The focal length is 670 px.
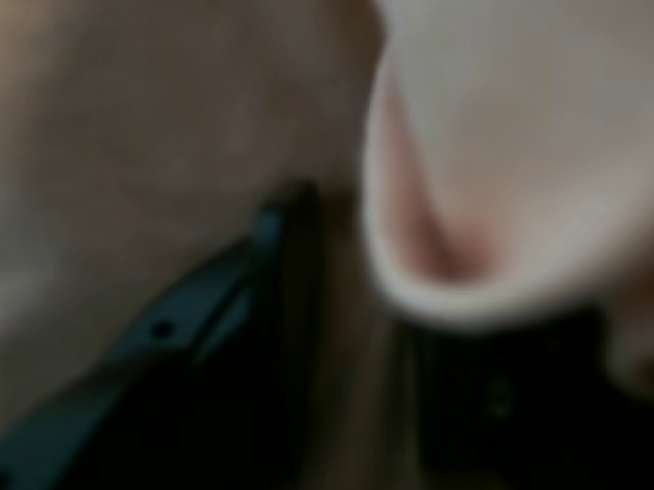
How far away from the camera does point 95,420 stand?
0.067 meters

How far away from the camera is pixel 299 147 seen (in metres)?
0.118

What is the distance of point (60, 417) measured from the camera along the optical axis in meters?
0.068

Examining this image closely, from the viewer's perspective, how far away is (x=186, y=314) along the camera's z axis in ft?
0.288

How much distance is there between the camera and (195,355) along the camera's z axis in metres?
0.082

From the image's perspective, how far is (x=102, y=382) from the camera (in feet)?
0.243

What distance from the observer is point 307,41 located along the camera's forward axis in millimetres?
119
